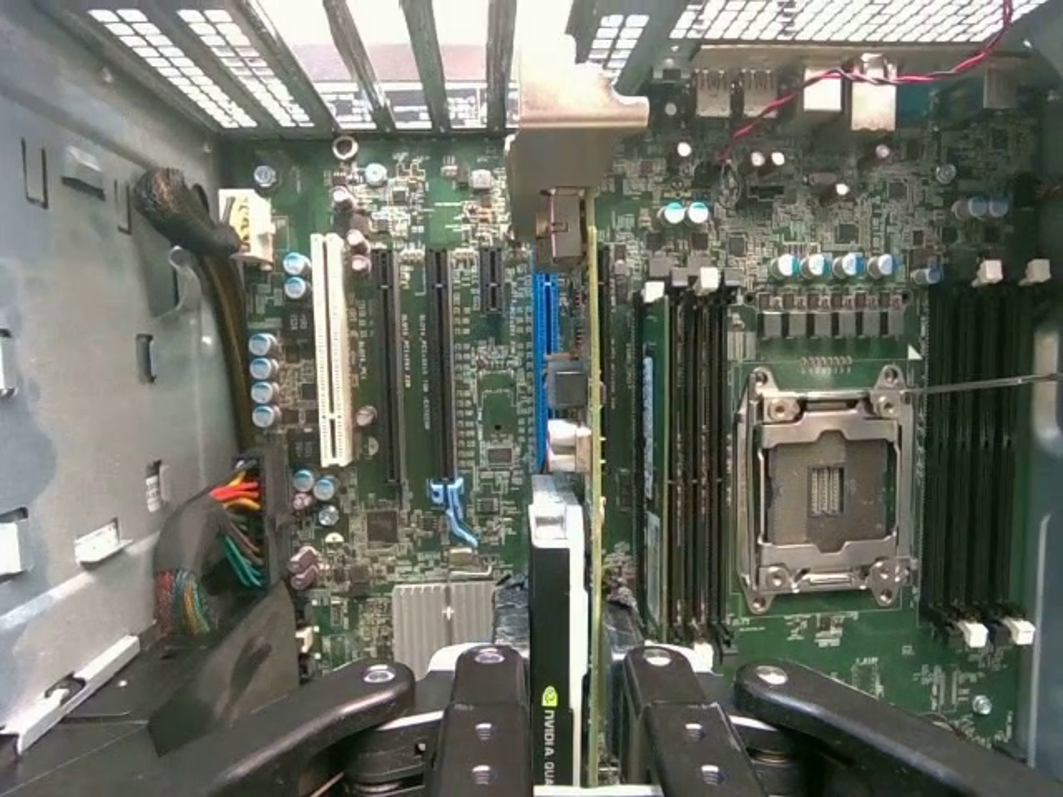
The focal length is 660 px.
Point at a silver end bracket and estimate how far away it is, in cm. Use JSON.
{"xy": [572, 125], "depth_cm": 12.0}
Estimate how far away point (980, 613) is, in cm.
27.0
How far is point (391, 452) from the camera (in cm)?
25.6
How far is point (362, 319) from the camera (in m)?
0.25
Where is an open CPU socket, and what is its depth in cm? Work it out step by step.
Location: (826, 500)
Endpoints: (822, 393), (826, 590)
Apparent size = √((826 - 822)² + (590 - 393)²) = 197 px
Physical size ≈ 8.3 cm
Depth = focal length × physical size / apparent size = 660 × 8.3 / 197 = 27.8 cm
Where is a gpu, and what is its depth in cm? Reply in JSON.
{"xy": [558, 567], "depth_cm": 12.5}
